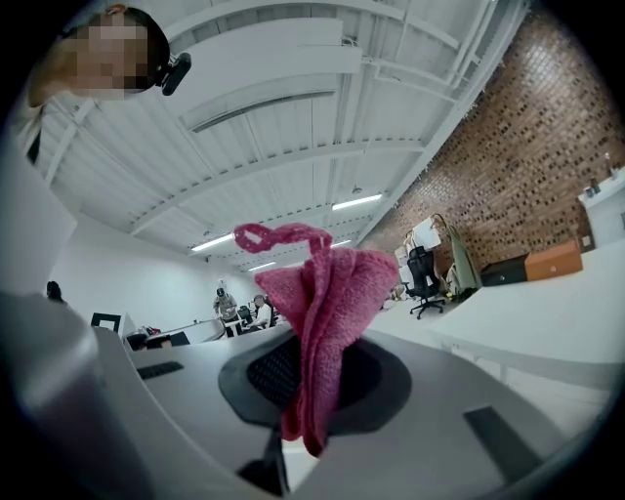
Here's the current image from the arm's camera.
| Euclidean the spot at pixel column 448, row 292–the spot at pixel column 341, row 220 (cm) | 373 |
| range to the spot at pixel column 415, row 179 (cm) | 259 |
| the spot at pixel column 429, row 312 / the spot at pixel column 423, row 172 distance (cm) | 264 |
